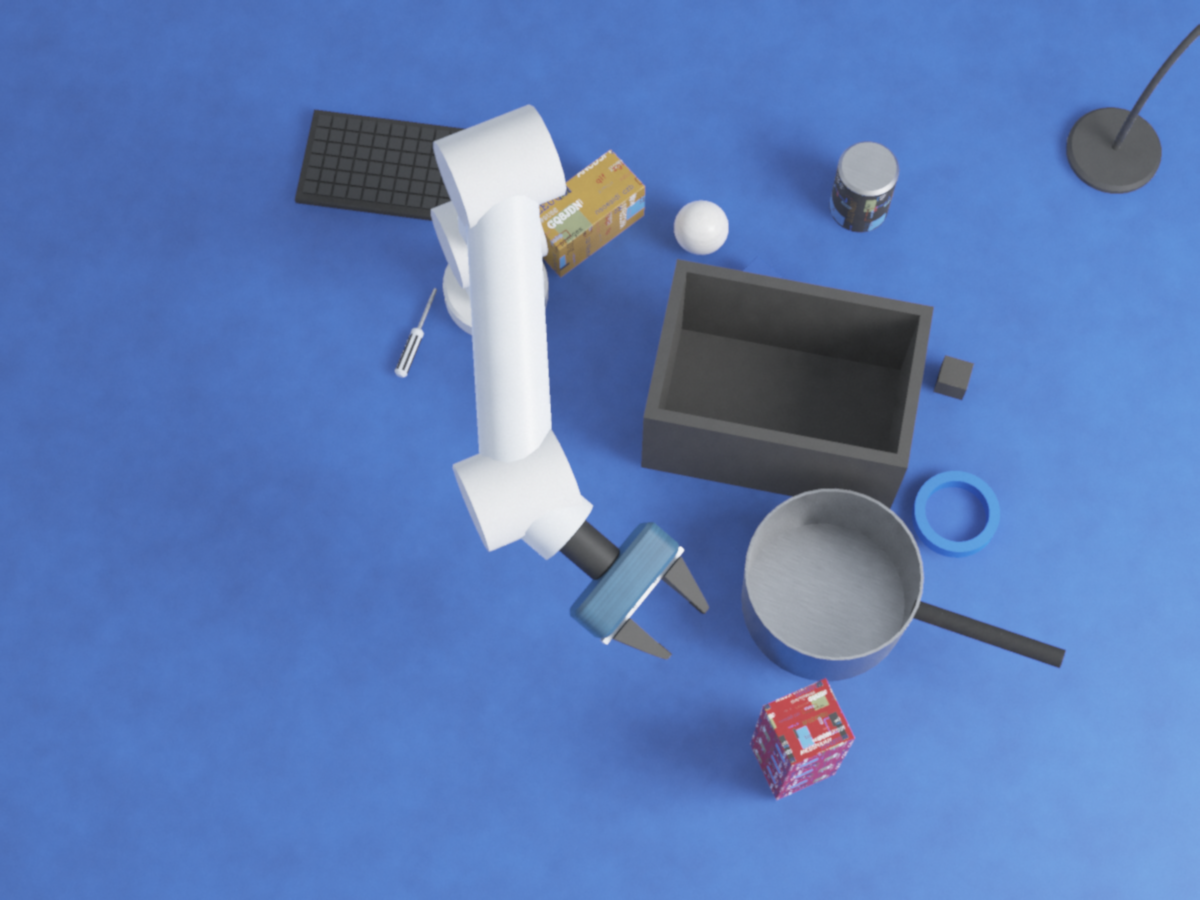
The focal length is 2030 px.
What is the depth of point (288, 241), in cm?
254.8
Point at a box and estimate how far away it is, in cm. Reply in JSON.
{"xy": [801, 739], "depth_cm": 212.7}
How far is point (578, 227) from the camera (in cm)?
246.4
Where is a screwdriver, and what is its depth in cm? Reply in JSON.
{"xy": [413, 343], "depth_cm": 248.3}
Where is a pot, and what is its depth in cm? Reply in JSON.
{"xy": [846, 589], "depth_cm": 238.8}
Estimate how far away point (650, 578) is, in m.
2.098
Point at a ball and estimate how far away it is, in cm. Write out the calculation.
Pixel: (701, 227)
Edge pixels: (674, 228), (727, 228)
Size in pixels = 727 - 674 = 53 px
Actual size ≈ 6.5 cm
Distance = focal length × actual size / size in pixels = 2030 × 6.5 / 53 = 249.0 cm
